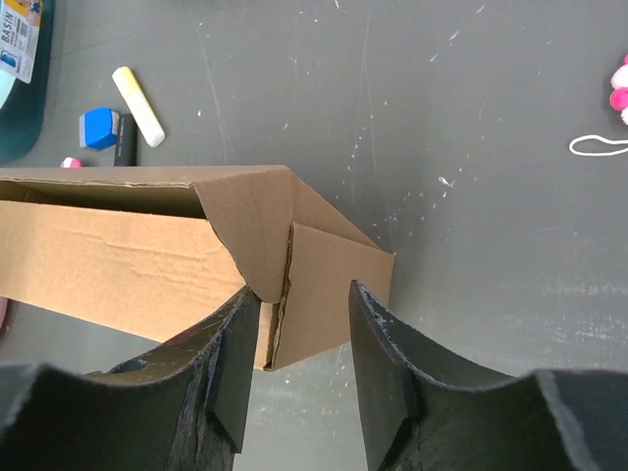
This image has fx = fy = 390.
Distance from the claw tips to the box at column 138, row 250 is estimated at 9 cm.
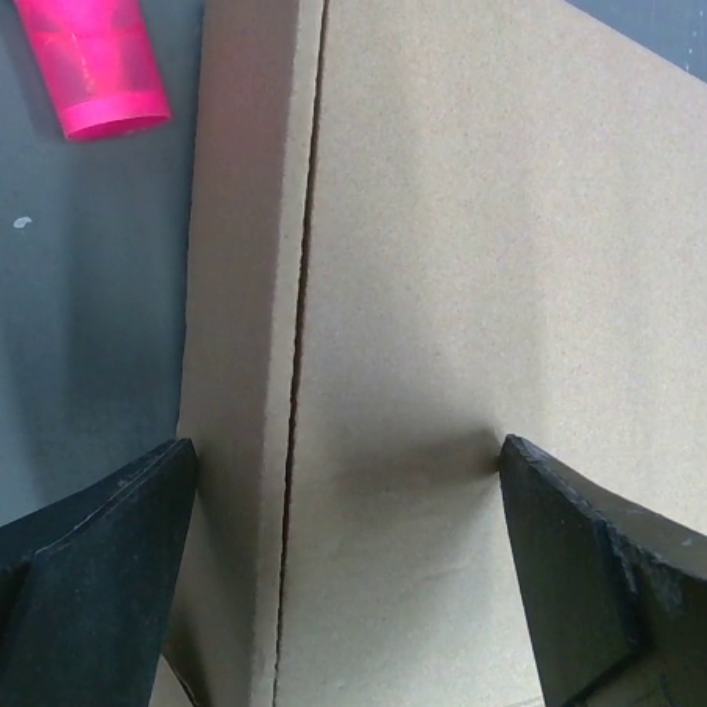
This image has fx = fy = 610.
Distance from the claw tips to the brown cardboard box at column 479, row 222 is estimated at 6 cm.
